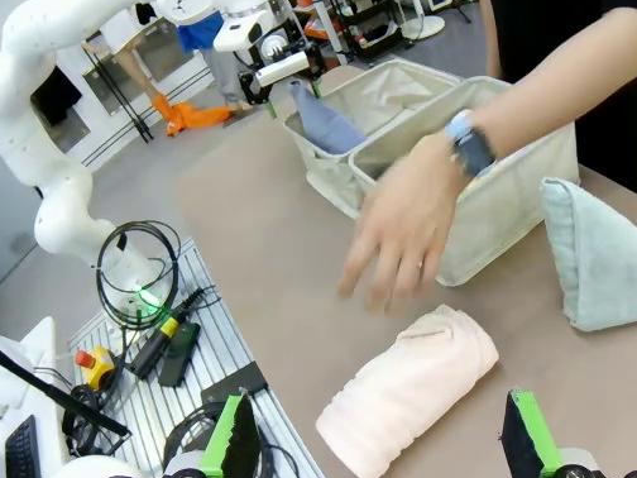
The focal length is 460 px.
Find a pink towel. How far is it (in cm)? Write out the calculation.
Position in the image: (410, 391)
Edges: (336, 456), (475, 321)
Span in pixels = sqrt((475 - 336)^2 + (456 - 321)^2) = 194 px
Actual span: about 21.5 cm
Depth = focal length * actual span / span in pixels = 460 * 21.5 / 194 = 51.0 cm
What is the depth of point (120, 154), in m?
3.790
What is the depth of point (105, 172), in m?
3.682
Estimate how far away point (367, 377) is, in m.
0.495
